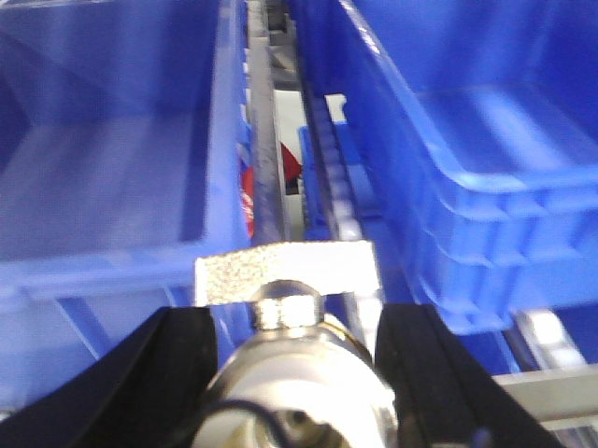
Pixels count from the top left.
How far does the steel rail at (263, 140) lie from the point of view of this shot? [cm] 59.9 cm
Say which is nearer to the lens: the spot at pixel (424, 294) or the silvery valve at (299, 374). the silvery valve at (299, 374)
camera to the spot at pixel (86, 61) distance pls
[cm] 62.5 cm
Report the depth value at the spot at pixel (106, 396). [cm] 7.3 cm
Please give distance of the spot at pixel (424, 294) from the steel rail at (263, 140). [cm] 29.3 cm
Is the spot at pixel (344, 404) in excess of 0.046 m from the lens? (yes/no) yes
